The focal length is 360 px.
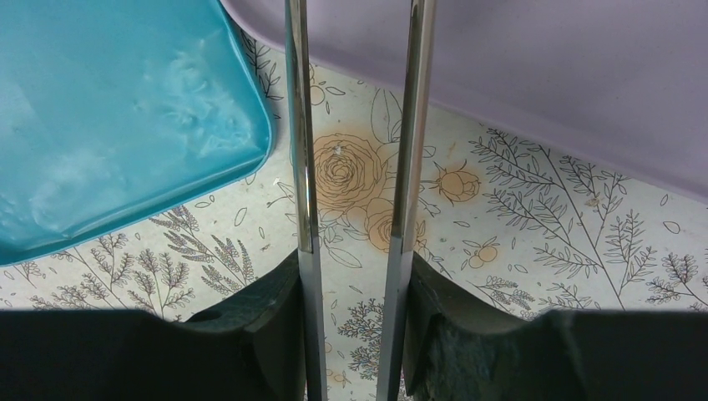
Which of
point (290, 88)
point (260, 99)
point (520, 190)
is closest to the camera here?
point (290, 88)

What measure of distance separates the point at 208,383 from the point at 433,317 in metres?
0.043

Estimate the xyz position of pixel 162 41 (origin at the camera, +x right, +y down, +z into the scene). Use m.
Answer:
(-0.077, -0.065, 0.142)

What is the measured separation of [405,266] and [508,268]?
0.114 metres

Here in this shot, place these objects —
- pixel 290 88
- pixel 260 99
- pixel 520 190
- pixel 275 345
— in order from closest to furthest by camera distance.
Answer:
1. pixel 275 345
2. pixel 290 88
3. pixel 260 99
4. pixel 520 190

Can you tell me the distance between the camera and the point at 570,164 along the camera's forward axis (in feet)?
0.547

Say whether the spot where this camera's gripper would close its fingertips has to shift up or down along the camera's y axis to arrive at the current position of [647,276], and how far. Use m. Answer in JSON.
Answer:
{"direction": "down", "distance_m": 0.021}

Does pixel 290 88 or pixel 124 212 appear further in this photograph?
pixel 124 212

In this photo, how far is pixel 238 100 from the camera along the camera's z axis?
6.03 inches

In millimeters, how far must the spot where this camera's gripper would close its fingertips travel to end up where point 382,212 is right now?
37

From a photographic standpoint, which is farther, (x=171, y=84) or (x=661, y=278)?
(x=661, y=278)

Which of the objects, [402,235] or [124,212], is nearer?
[402,235]

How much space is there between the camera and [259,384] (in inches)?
2.50

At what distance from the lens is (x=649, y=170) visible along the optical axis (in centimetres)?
16.2

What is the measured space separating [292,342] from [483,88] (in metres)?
0.122

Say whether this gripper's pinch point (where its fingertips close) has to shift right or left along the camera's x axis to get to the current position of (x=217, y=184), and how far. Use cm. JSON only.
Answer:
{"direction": "left", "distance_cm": 6.3}

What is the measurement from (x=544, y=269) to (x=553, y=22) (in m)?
0.123

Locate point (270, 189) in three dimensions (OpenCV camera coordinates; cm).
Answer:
(-4.2, -0.7, 17.6)

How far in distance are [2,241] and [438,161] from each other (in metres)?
0.231

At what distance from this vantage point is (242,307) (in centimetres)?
7.9

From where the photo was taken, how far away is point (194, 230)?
7.39 inches

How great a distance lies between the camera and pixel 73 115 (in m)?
0.157

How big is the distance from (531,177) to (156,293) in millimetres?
213

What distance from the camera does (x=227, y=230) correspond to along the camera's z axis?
0.187 metres

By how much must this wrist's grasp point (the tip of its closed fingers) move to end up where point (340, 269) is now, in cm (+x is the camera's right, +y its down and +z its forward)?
(-0.9, 1.7, 4.8)

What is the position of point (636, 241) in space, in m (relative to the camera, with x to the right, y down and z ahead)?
(0.145, 0.019, 0.185)

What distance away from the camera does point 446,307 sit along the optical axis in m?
0.079
